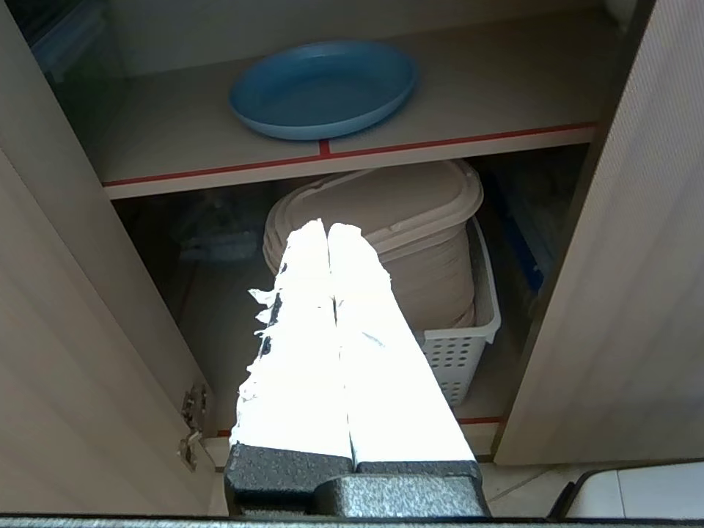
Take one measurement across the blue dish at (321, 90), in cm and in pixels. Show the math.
Real size ≈ 19.3 cm
Opposite edges: (229, 104), (416, 77)
Apparent size = √((416 - 229)² + (104 - 77)²) = 189 px
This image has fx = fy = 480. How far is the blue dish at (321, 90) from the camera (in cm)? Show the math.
Distance from the camera = focal length × real size / apparent size = 480 × 19.3 / 189 = 49.0 cm
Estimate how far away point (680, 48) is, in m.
0.251
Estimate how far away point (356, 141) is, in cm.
45.8
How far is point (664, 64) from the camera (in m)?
0.256
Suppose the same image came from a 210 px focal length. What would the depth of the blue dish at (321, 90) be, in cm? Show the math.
Distance from the camera = focal length × real size / apparent size = 210 × 19.3 / 189 = 21.4 cm
